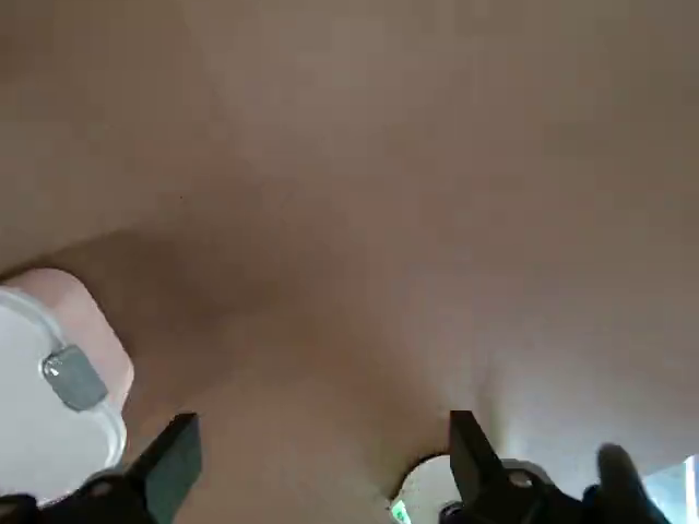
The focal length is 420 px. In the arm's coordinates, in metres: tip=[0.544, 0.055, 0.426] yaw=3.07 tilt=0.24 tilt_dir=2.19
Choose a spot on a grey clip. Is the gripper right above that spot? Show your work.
Grey clip: pixel (75, 378)
Where the gripper would land: (295, 218)
Gap right in the image ≈ -0.231 m
Gap up in the image ≈ -0.136 m
Image right, in the arm's axes = (cos(yaw), sin(yaw)) = (cos(3.07), sin(3.07)) = (-0.997, 0.072)
Image up, in the arm's axes = (-sin(yaw), cos(yaw)) = (-0.072, -0.997)
Move = gap right × image right + gap up × image up = -0.231 × (-0.997, 0.072) + (-0.136) × (-0.072, -0.997) = (0.240, 0.119) m
New position = tip + move = (0.544, 0.055) + (0.240, 0.119) = (0.784, 0.174) m
Distance to move = √(0.240² + 0.119²) = 0.268 m
Lined up (within 0.02 m)? 0.268 ≥ 0.02, so no
